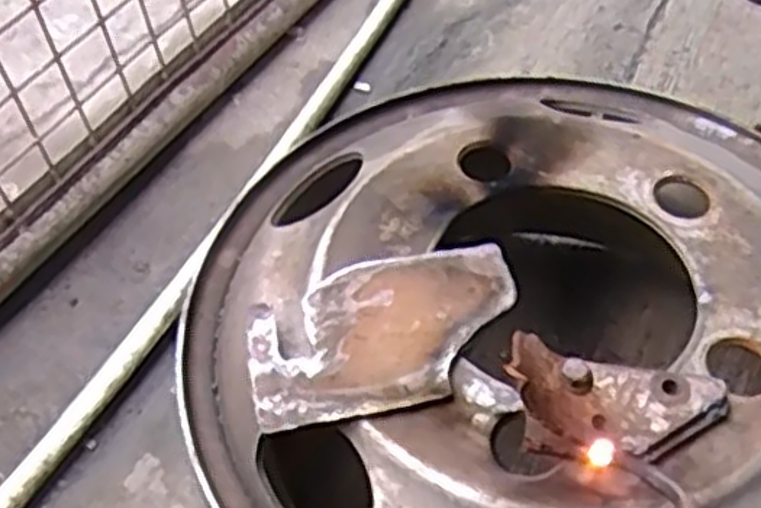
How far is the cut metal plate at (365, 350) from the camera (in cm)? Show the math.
Endpoints: (247, 348), (517, 298)
Physical size ≈ 14.7 cm
Size in pixels = √((517 − 247)² + (348 − 298)²) = 275 px
Focal length ≈ 930 px
Distance = focal length × physical size / size in pixels = 930 × 14.7 / 275 = 49.7 cm
